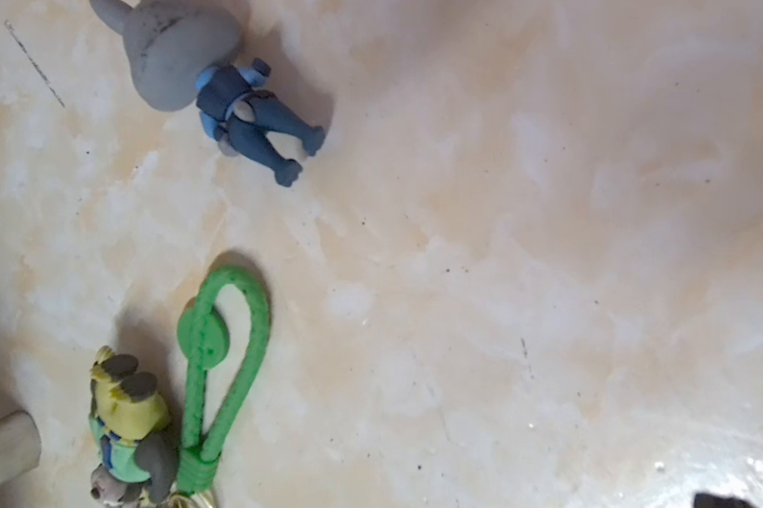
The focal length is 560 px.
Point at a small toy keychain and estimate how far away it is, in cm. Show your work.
Pixel: (181, 36)
Opposite edges: (139, 93), (241, 25)
Size in pixels = √((241 - 139)² + (93 - 25)²) = 123 px
True size ≈ 3.5 cm
Depth = focal length × true size / size in pixels = 560 × 3.5 / 123 = 15.9 cm
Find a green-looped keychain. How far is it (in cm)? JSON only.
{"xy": [203, 331], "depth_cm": 20.5}
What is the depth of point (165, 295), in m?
0.216
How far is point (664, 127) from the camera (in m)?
0.137
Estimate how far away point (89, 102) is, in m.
0.214
